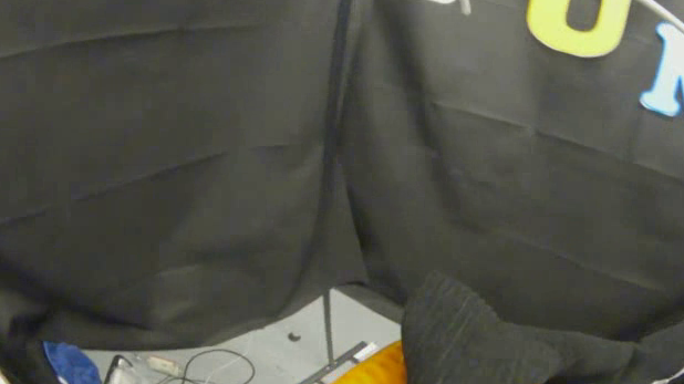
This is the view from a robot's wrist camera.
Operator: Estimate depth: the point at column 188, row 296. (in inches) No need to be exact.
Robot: 41 inches
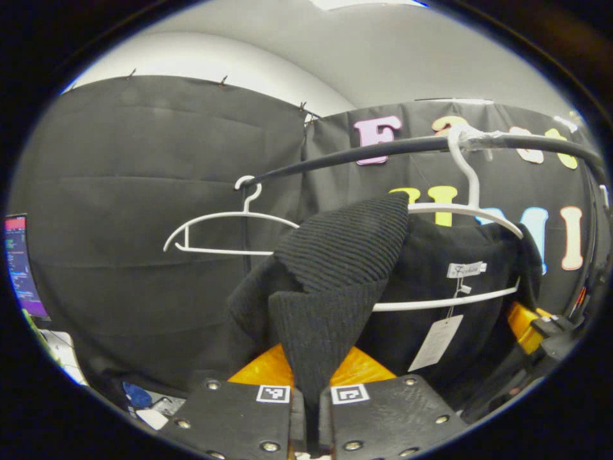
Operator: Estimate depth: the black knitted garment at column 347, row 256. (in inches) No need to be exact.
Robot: 4 inches
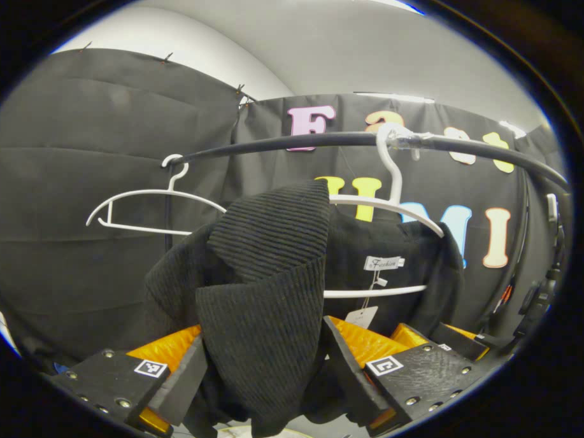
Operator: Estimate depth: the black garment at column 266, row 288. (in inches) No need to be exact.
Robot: 4 inches
